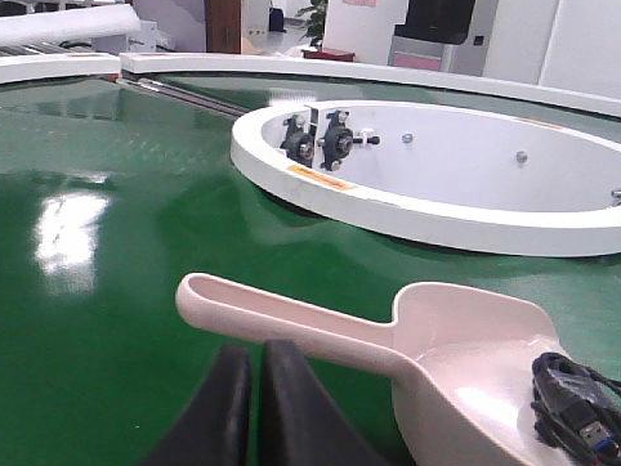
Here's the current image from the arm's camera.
Given the dustpan at <479, 395> and the surface at <589, 229>, the farther one from the lens is the surface at <589, 229>.
From the camera's viewpoint, the farther of the surface at <276, 346> and the surface at <365, 86> is the surface at <365, 86>.
The estimated distance from the surface at <425, 88> to the dustpan at <479, 395> is 1397 mm.
From the lens, the surface at <147, 370> is about 396 mm away.
The surface at <66, 375> sits 380 mm from the camera.
The z-distance from the camera to the surface at <22, 161> is 739 mm.
The surface at <425, 88> sits 1714 mm from the camera.
